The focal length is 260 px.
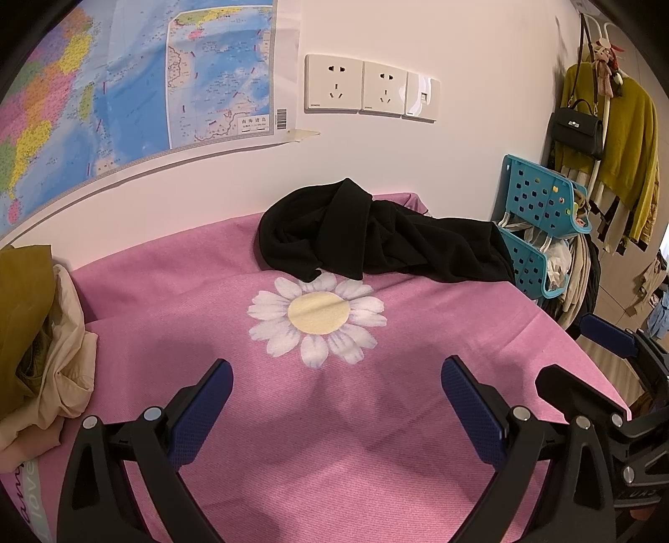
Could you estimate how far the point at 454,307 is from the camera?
0.370 metres

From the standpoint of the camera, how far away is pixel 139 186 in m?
0.261

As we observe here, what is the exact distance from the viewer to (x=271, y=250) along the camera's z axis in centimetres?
39.1

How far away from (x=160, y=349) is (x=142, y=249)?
15.7 cm

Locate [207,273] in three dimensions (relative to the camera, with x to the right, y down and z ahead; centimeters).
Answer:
(-20.7, -2.3, 38.1)

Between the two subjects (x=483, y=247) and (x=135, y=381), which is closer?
(x=135, y=381)

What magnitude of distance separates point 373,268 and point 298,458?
1.022 ft

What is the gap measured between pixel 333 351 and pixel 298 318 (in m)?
0.073

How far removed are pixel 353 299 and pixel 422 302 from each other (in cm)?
10.7

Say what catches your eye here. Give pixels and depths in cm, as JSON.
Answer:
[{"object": "crumpled black garment", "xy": [376, 242], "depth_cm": 40.8}, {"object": "pink table cover", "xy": [208, 292], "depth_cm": 36.7}]

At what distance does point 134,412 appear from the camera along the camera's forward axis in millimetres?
206

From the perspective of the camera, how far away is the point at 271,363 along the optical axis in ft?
0.939

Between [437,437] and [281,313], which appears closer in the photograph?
[437,437]

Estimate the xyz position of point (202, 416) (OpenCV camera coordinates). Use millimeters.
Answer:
(-52, 51, 82)

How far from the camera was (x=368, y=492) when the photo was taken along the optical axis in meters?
0.180

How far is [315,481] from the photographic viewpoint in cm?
18.7

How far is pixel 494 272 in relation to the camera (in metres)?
0.447

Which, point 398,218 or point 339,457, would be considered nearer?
point 339,457
